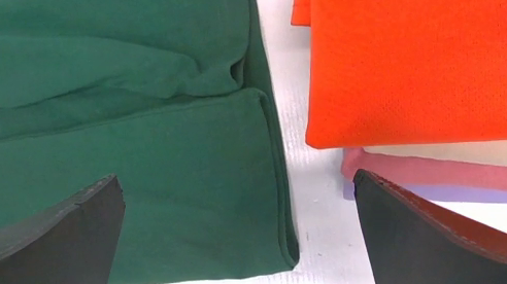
Tell me which way, left or right, the TCP should go for the orange shirt @ (436, 14). Answer: I'd say right.
How far should I advance the hand so its fingertips are level with the orange shirt @ (436, 14)? Round it. Answer: Close to 7 cm.
